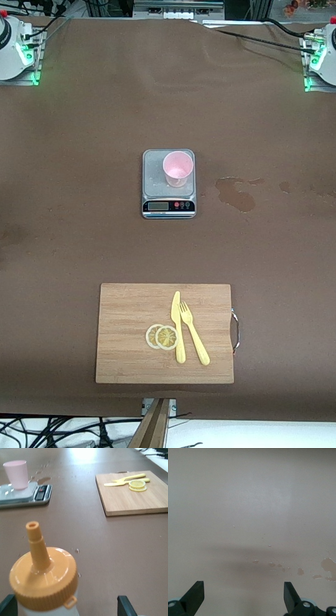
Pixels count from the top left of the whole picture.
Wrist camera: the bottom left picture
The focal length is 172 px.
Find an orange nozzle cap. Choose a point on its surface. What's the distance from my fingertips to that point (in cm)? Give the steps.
Where the fingertips would meet: pixel (69, 599), depth ~ 16.4 cm
Orange nozzle cap: pixel (44, 578), depth ~ 12.4 cm
Ahead = object depth - fingertip depth = 12.4 - 16.4 = -4.0 cm
Right of the fingertips ~ -1.5 cm
Down from the fingertips ~ -3.0 cm
Distance = sqrt(ahead**2 + right**2 + down**2) = sqrt((-4.0)**2 + (-1.5)**2 + (-3.0)**2) = 5.2 cm
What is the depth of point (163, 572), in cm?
32.0
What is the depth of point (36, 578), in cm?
12.4
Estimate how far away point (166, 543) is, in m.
0.385
